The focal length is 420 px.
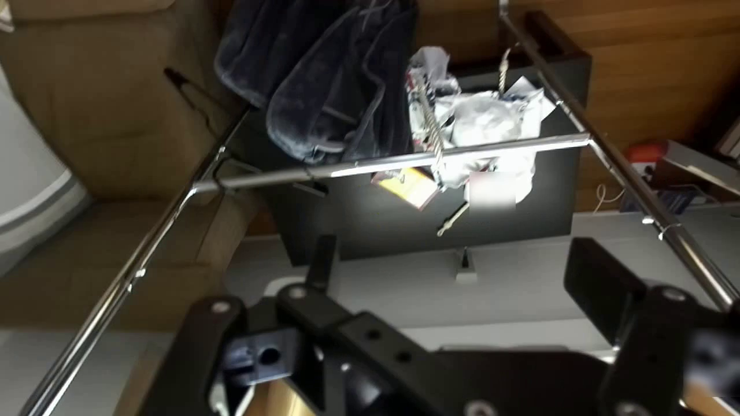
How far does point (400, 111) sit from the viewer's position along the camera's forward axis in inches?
37.92

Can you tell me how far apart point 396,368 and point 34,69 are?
1.330 metres

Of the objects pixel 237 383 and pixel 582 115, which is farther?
pixel 582 115

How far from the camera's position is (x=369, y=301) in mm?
1504

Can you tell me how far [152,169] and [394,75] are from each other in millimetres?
720

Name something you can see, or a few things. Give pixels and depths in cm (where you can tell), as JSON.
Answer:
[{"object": "dark table", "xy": [359, 223], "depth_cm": 145.6}, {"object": "low bar", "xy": [508, 149]}, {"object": "pale rope", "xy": [430, 121]}, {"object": "dark garment", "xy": [330, 86], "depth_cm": 94.4}]

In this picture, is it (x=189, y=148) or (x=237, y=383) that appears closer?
(x=237, y=383)

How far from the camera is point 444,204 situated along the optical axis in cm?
138.8

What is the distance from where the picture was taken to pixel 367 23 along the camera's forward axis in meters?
1.195

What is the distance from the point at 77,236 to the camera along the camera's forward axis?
117.4 cm

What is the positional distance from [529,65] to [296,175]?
64.0 cm

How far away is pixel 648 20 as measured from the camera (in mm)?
1373

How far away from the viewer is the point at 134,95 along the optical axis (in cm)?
105.8

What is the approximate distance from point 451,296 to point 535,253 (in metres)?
0.392

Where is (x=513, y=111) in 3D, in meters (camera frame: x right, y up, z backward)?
(0.343, 0.240, -1.036)

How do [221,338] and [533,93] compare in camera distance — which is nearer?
[221,338]

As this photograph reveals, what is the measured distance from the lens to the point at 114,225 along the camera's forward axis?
3.919 ft

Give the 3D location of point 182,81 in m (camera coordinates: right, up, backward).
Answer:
(-0.463, 0.311, -1.028)
